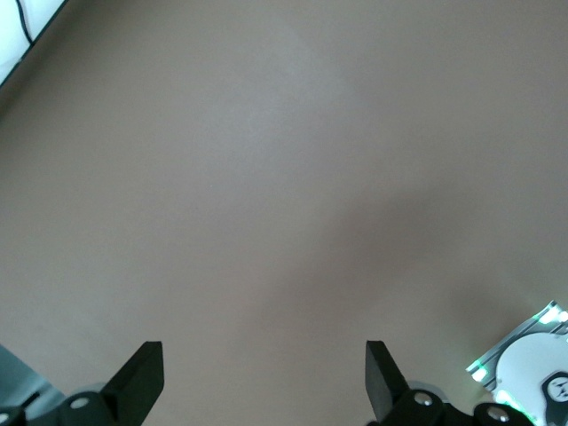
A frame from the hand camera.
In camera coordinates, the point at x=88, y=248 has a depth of 24 inches.
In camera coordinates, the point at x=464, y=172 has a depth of 22 inches.
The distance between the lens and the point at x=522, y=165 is 22 inches.
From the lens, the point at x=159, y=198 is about 23 inches away.
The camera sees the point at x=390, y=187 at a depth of 22 inches.
